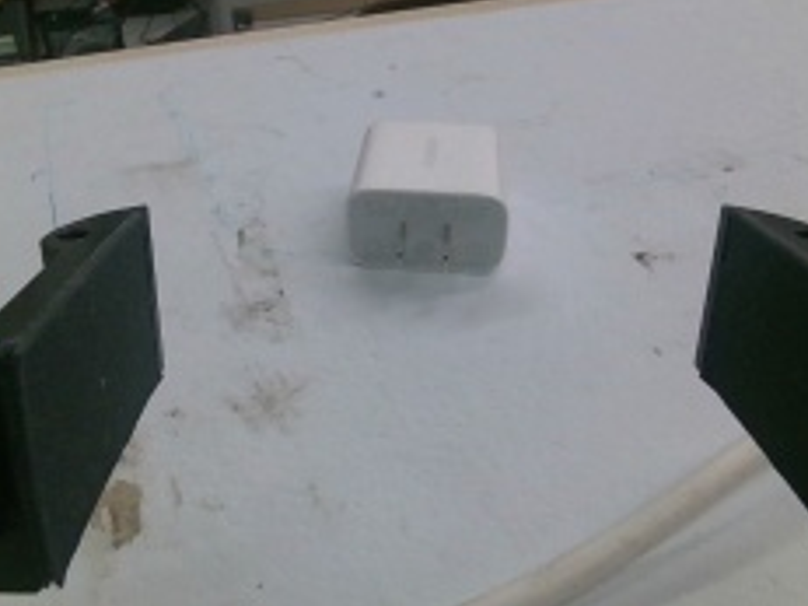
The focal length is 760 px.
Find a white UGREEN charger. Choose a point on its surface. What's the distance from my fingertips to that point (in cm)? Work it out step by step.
Where the fingertips would meet: at (429, 295), depth ≈ 11.4 cm
White UGREEN charger: at (428, 211), depth ≈ 22.0 cm
Ahead = object depth − fingertip depth = 22.0 − 11.4 = 10.6 cm
Right of the fingertips ≈ 0.9 cm
Down from the fingertips ≈ -1.7 cm
Straight-line distance = √(ahead² + right² + down²) = √(10.6² + 0.9² + (-1.7)²) = 10.8 cm
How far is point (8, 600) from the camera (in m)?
0.146
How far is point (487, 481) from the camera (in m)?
0.168
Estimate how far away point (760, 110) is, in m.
0.328
